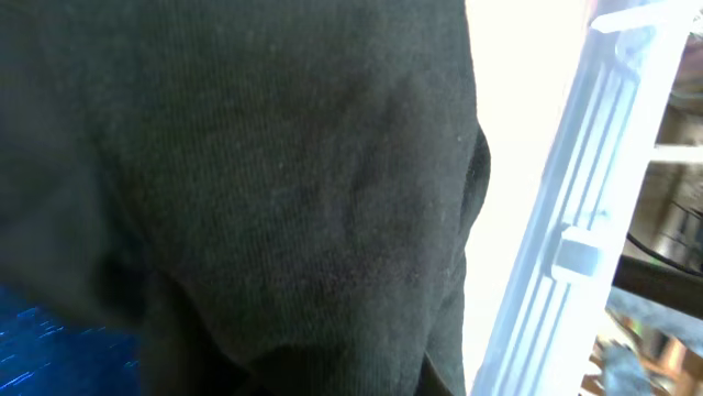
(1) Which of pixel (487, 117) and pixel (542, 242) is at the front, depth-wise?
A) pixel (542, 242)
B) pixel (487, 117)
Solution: B
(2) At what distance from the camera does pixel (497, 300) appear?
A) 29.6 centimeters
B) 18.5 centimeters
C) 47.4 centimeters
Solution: A
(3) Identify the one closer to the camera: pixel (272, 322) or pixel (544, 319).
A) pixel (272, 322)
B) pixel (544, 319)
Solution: A
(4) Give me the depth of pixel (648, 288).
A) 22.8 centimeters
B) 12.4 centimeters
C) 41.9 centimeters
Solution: A
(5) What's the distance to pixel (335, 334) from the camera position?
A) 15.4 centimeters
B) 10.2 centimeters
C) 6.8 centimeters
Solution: C
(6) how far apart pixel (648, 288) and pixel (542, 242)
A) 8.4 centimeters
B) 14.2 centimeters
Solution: A
